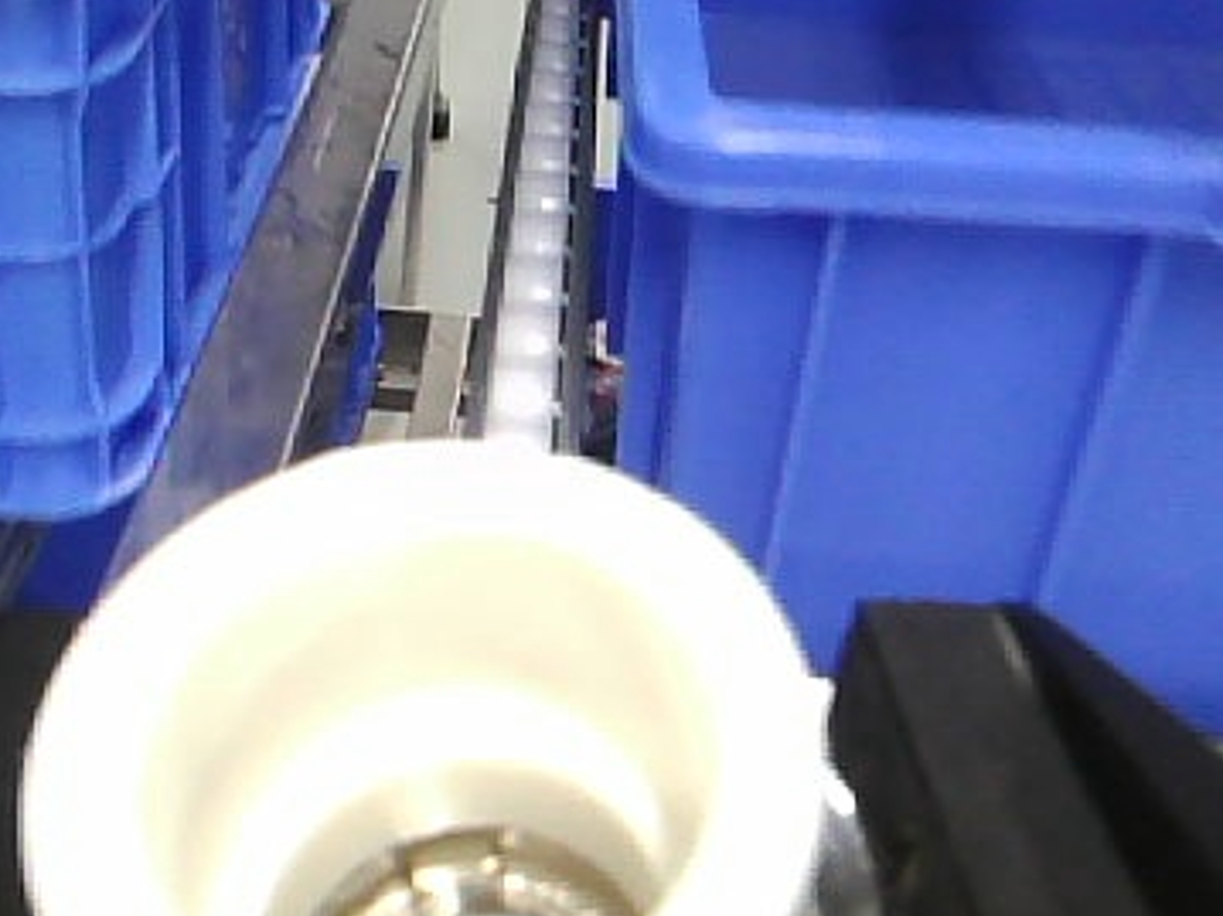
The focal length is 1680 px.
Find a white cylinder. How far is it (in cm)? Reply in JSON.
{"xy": [447, 645], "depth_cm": 11.0}
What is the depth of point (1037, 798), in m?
0.092
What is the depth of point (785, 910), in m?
0.088
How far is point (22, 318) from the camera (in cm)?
44.9
